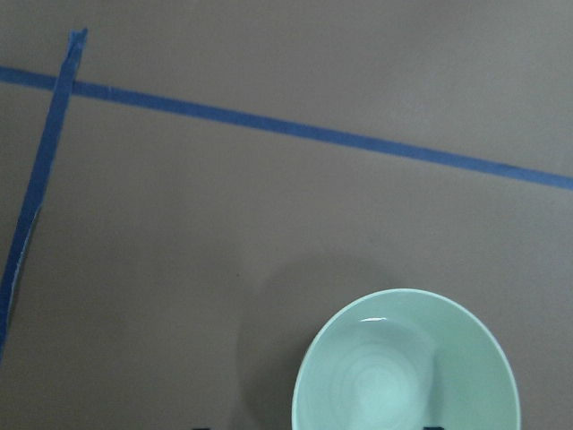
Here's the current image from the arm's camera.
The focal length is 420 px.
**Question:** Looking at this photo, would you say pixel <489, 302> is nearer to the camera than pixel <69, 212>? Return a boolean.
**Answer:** false

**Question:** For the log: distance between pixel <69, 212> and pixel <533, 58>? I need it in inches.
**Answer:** roughly 14.0 inches

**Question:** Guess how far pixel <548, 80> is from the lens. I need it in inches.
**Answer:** roughly 12.9 inches

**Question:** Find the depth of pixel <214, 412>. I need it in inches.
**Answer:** roughly 9.3 inches

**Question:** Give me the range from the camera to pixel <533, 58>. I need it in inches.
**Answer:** roughly 13.0 inches

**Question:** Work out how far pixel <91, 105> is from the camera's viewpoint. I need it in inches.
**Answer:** roughly 10.0 inches

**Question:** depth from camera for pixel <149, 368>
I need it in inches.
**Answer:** roughly 9.2 inches

